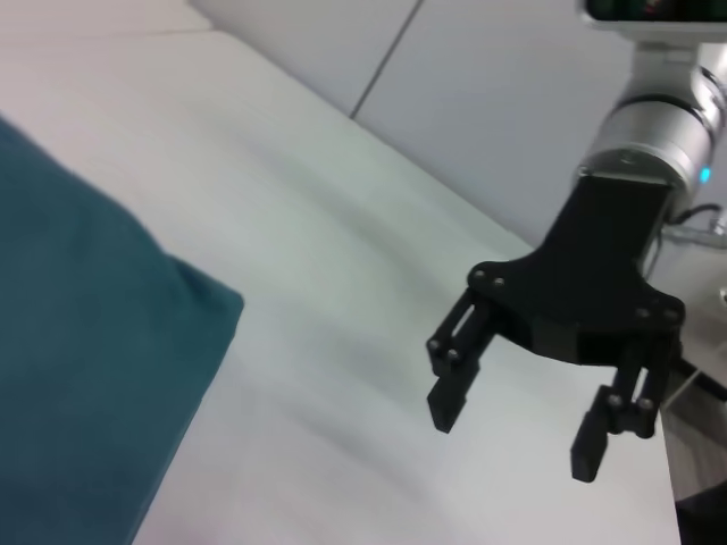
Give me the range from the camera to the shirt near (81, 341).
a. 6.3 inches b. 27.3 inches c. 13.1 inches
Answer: c
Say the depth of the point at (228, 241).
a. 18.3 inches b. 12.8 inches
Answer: a
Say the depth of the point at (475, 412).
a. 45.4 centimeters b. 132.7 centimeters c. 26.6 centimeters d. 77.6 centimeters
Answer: a
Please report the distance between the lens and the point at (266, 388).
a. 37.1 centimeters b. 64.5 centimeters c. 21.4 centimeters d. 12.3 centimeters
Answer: a
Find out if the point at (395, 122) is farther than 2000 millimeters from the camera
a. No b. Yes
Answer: a
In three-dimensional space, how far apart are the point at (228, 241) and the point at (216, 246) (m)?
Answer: 0.014 meters
